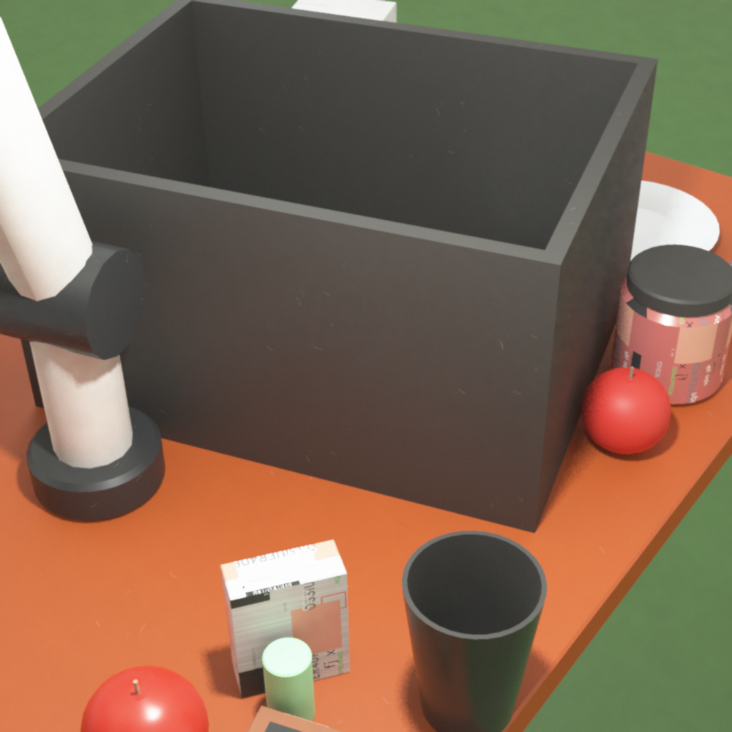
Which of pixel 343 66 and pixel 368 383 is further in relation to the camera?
pixel 343 66

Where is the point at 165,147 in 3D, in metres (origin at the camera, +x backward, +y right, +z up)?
(-1.073, -0.169, 0.185)

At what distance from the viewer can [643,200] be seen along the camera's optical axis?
1206mm

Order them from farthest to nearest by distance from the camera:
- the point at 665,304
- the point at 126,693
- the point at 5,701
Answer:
the point at 665,304 > the point at 5,701 > the point at 126,693

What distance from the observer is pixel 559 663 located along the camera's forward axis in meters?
0.790

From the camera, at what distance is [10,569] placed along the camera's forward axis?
33.55 inches

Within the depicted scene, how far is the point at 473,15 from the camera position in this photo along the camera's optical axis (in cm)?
371.2

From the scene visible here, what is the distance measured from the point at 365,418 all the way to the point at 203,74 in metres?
0.397

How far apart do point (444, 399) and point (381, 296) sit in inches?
3.29

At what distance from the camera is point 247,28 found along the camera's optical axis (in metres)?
1.057

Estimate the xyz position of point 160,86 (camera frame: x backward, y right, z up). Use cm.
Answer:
(-104.2, -16.9, 23.0)

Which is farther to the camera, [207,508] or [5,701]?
[207,508]

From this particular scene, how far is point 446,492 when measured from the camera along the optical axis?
0.880 metres

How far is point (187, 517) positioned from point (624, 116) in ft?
1.356

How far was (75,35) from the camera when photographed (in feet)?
11.940

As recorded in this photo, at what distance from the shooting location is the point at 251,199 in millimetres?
801

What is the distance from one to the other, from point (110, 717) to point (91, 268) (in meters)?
0.271
